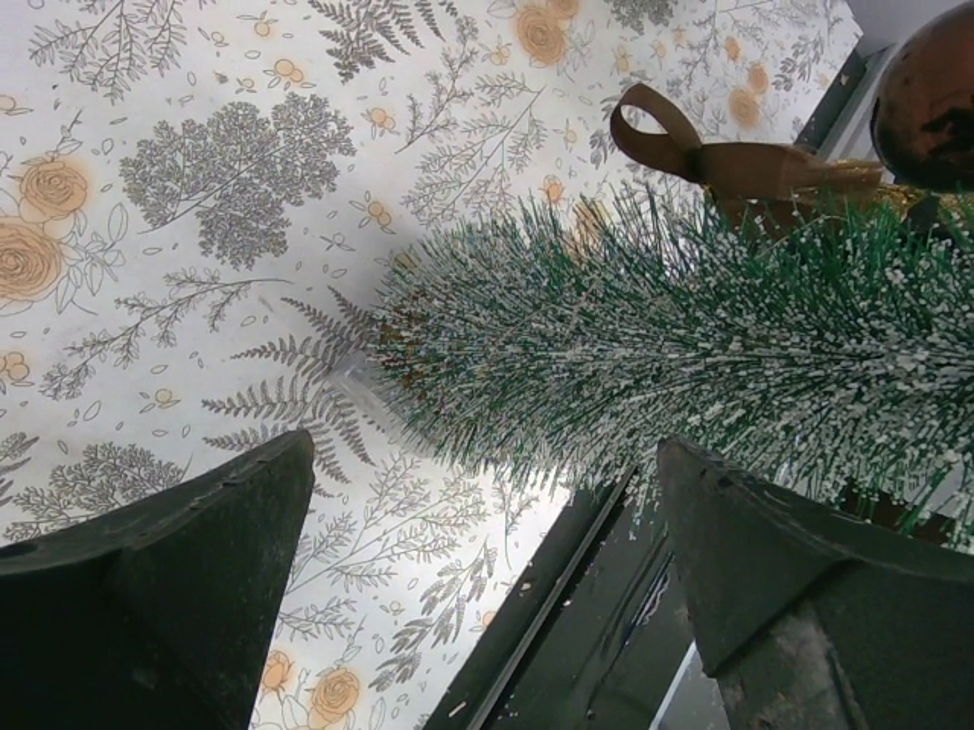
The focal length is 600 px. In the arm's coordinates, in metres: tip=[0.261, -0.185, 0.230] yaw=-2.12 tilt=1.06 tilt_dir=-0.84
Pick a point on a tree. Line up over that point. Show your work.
Tree: pixel (685, 342)
Spot straight below the gripper: (311, 444)
Gap right in the image: about 0.066 m
Gap up in the image: about 0.031 m
Image right, in the arm's axes = (cos(yaw), sin(yaw)) = (cos(-2.12), sin(-2.12)) = (-0.522, -0.853)
Image up, in the arm's axes = (-sin(yaw), cos(yaw)) = (0.853, -0.522)
Move = gap right * image right + gap up * image up = 0.066 * (-0.522, -0.853) + 0.031 * (0.853, -0.522) = (-0.008, -0.072) m
Goal = tip + move = (0.261, -0.185) + (-0.008, -0.072) = (0.253, -0.257) m
Distance to move = sqrt((-0.008)^2 + (-0.072)^2) = 0.072 m
Lined up before the move (within 0.02 m)? 0.072 >= 0.02, so no
